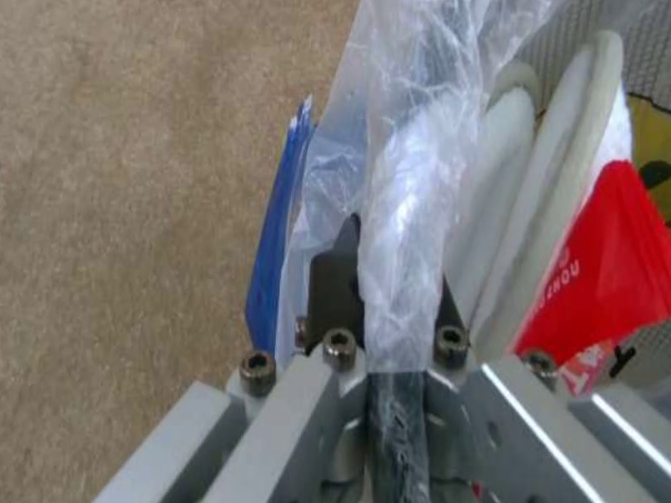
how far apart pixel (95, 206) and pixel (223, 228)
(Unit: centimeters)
Somewhere around 12.5 centimetres.
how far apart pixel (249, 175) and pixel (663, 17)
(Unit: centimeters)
Somewhere around 35.8 centimetres.
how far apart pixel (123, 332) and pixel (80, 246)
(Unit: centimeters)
Somewhere around 7.9 centimetres.
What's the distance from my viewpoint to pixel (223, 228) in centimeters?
About 41.7 centimetres from the camera.
